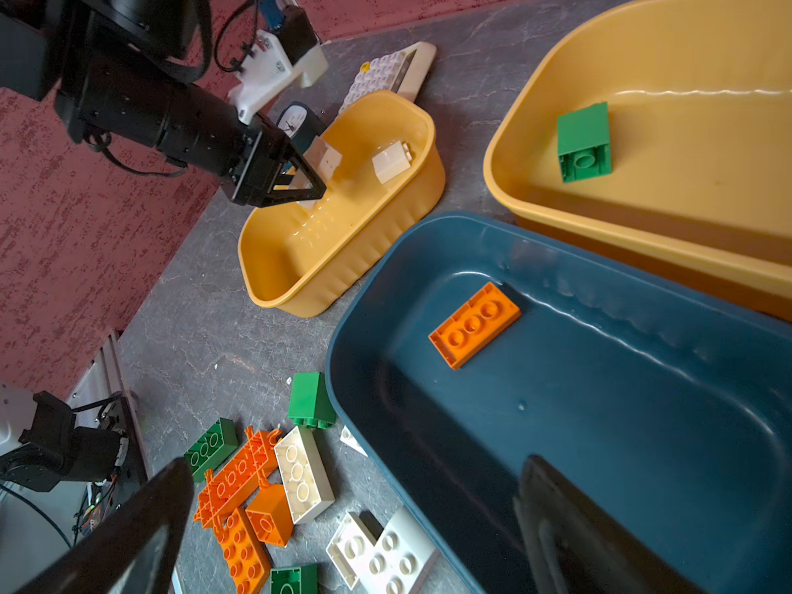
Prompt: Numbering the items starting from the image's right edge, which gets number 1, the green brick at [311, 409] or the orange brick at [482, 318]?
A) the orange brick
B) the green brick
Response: A) the orange brick

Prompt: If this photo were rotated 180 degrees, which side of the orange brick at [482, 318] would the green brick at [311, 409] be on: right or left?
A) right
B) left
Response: A) right

